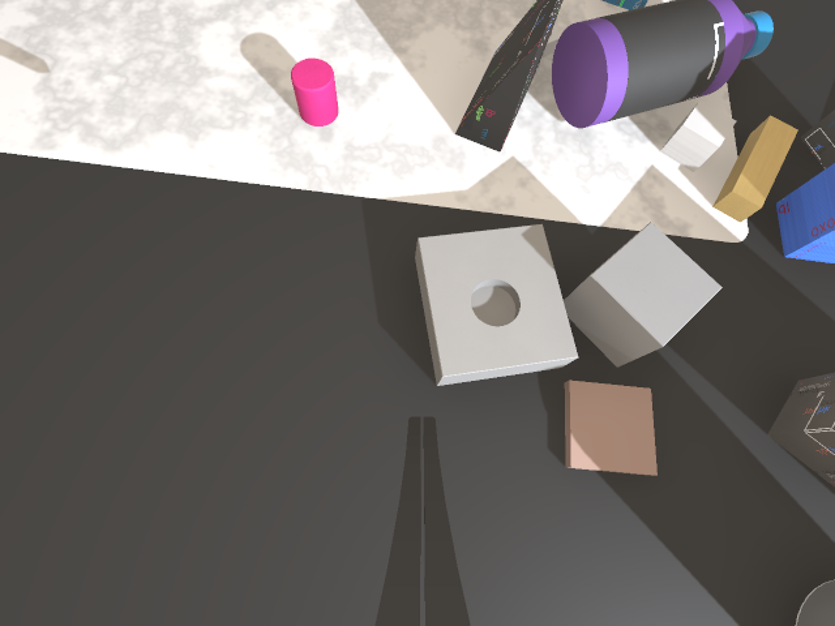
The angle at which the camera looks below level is 71°.
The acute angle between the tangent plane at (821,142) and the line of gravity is 0°.
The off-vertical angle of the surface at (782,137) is 90°.
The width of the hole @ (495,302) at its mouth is 2.9 cm.
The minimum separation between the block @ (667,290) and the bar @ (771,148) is 9.1 cm.
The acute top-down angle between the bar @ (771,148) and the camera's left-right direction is 56°.
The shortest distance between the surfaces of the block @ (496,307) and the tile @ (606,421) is 0.9 cm.
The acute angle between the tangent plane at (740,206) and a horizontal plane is 90°.
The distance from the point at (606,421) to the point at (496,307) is 9.3 cm.
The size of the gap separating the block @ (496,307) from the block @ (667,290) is 0.8 cm.
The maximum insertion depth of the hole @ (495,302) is 1.0 cm.
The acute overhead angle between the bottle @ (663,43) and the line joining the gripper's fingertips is 20°.
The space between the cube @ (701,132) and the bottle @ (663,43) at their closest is 0.6 cm.
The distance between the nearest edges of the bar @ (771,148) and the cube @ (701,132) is 2.1 cm.
